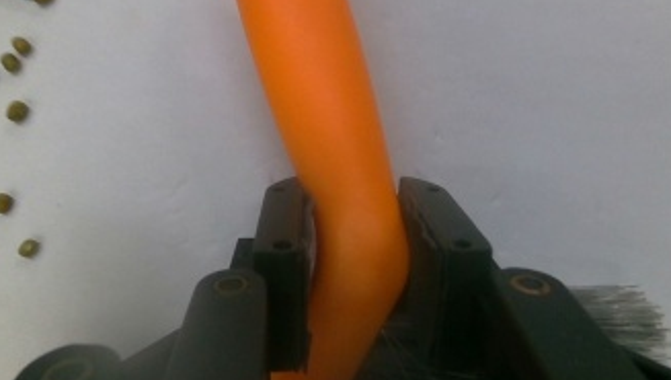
[request] the depth at the brush near (319, 74) (meters)? Number only.
[reply] 0.082
[request] Along the viewing direction, how far away is the surface at (17, 196) (meters)? Number only.
[reply] 0.114
[request] Between the brush near (319, 74) and the surface at (647, 116), how far is it (meters)? Number only.
[reply] 0.096
[request] how far is it the surface at (17, 196) to the surface at (565, 263)
(Unit: meters) Number only.
[reply] 0.144
